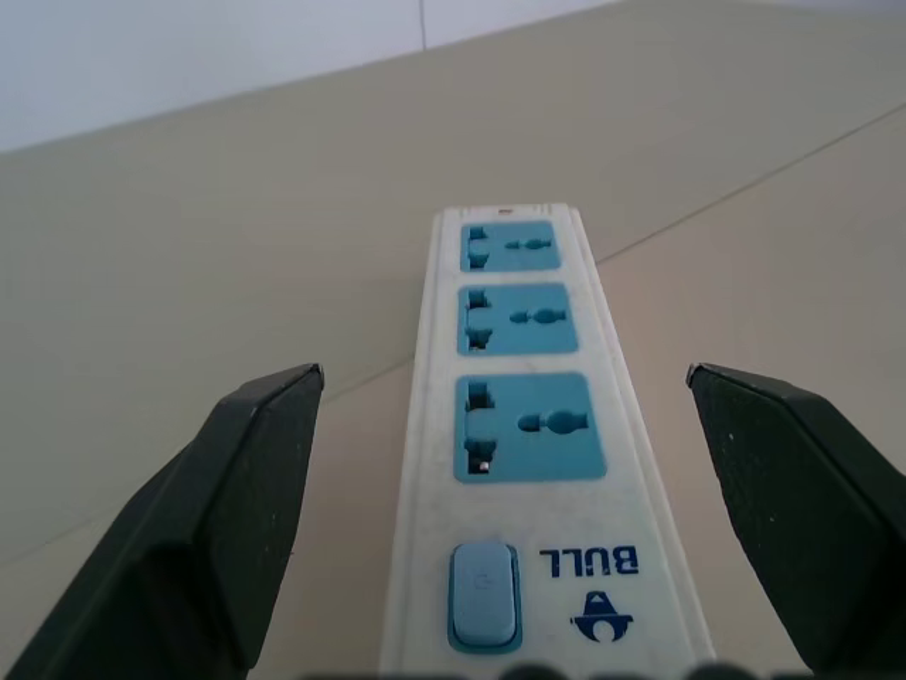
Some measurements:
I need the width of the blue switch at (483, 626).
1.1 centimetres
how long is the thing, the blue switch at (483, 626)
1.8 centimetres
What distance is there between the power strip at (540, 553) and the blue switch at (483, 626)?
1.7 centimetres
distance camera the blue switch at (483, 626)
8.9 centimetres
